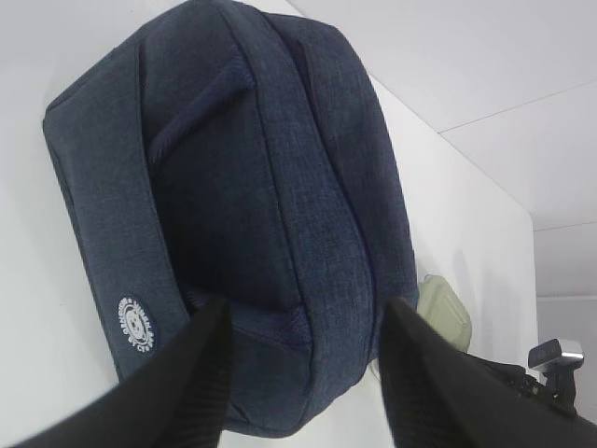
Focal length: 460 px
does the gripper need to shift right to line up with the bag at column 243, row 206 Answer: no
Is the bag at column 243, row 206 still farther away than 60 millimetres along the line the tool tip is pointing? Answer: yes
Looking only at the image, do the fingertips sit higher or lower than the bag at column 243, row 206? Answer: lower
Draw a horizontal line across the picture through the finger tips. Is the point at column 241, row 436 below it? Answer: yes
